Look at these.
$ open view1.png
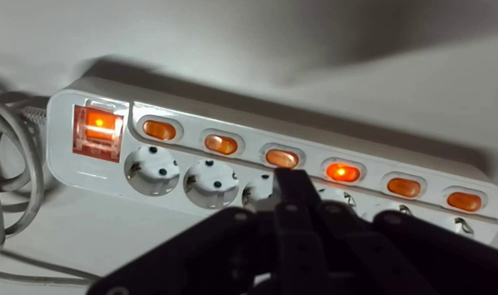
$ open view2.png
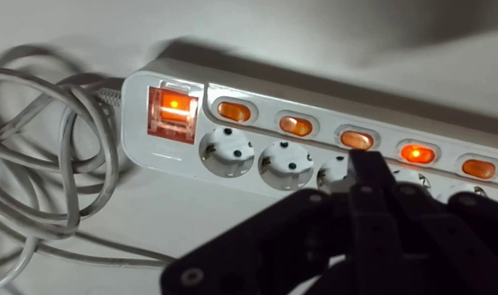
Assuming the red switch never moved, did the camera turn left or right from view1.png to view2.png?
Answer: Left
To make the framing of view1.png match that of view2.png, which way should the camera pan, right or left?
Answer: Left
